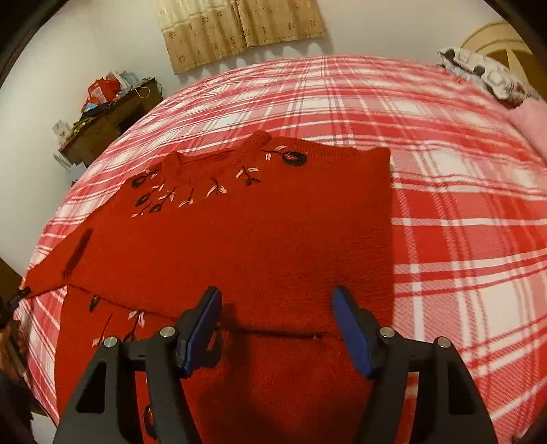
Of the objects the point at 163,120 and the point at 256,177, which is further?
the point at 163,120

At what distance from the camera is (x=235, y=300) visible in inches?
5.10

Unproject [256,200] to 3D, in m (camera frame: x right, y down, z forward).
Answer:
(-0.017, -0.030, 0.179)

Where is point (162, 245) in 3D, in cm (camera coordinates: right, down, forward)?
(-10.5, 0.9, 17.4)

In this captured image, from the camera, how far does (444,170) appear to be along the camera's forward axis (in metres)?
0.164

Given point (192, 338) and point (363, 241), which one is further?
point (363, 241)

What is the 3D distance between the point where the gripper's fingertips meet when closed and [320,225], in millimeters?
57

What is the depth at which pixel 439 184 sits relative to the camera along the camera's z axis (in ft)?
0.515

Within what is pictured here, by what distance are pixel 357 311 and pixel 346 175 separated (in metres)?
0.124

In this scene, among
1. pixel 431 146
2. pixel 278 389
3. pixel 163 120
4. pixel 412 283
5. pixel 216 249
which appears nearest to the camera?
pixel 278 389

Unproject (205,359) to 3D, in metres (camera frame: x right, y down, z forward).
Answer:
(-0.044, 0.078, 0.110)

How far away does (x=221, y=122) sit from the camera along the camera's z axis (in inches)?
13.47

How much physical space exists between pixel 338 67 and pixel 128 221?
726 mm

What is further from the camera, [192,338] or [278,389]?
[278,389]

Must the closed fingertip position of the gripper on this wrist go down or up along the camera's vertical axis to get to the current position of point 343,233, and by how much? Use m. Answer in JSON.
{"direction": "up", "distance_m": 0.038}

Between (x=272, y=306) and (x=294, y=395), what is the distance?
5.6cm

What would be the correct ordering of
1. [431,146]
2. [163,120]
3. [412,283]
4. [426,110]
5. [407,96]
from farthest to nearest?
[163,120], [407,96], [426,110], [431,146], [412,283]

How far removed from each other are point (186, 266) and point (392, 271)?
14.8cm

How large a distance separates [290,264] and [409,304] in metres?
0.085

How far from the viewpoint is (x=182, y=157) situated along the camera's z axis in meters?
0.279

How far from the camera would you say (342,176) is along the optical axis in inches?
6.74

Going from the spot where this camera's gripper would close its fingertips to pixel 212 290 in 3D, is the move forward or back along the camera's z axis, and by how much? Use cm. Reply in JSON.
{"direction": "back", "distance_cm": 2.5}

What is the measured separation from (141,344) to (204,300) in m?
0.039

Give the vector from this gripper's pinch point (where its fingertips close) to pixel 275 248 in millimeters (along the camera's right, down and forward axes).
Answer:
(-1, -27, 17)

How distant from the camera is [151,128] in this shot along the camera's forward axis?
1.661 ft

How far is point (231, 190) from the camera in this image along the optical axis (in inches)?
8.10

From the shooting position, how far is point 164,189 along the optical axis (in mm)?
244
